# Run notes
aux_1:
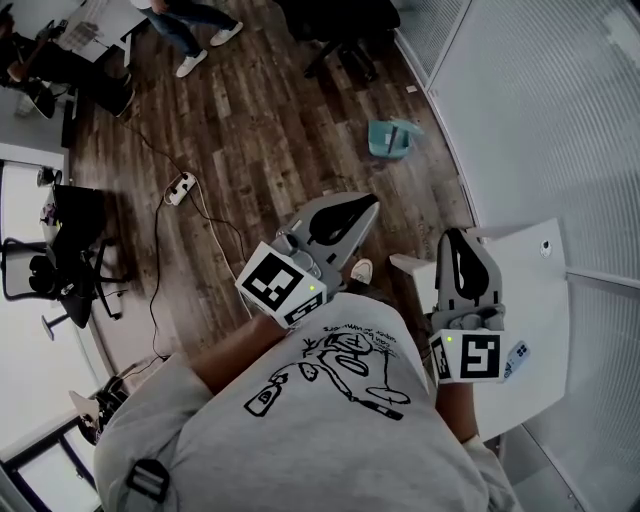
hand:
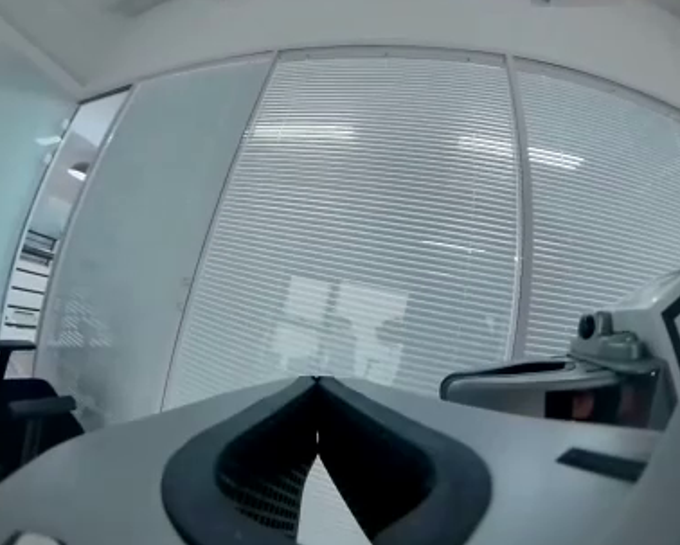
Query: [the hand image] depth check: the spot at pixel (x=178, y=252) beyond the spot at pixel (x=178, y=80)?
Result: no
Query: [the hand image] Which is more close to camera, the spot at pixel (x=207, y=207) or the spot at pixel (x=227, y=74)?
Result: spot at pixel (x=207, y=207)
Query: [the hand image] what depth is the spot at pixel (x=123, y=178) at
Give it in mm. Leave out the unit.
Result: 1173
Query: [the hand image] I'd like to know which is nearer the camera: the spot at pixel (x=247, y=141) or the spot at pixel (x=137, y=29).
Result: spot at pixel (x=247, y=141)
